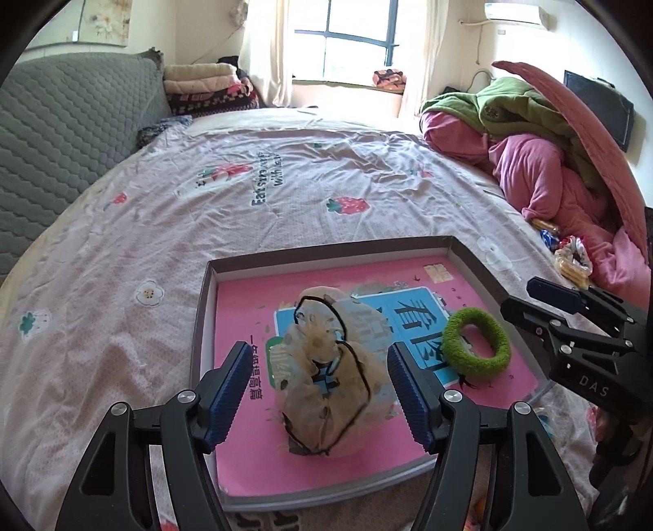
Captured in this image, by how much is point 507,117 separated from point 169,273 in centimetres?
97.8

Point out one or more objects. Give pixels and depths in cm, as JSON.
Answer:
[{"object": "tray", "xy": [327, 249], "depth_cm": 27.3}, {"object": "cream scrunchie", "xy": [333, 374], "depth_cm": 15.4}]

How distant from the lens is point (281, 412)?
0.541 feet

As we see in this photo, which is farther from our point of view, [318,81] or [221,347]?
[318,81]

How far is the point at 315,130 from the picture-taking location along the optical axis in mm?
697

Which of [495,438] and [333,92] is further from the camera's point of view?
[333,92]

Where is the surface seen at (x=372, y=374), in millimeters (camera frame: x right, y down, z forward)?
(29, 56, 141)

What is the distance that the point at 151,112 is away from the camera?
2.921 feet

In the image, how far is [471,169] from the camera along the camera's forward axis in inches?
26.40

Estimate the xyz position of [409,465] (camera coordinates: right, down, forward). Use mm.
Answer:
(61, 130, 134)

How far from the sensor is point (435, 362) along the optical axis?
0.646 feet

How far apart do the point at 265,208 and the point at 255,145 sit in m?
0.349

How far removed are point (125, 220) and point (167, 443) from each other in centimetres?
42.6

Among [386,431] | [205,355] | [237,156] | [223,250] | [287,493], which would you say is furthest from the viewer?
[237,156]

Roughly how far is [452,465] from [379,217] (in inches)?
14.62

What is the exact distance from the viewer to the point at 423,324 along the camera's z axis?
0.751 ft

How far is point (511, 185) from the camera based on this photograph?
1.685 feet

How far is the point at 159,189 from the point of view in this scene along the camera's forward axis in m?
0.399
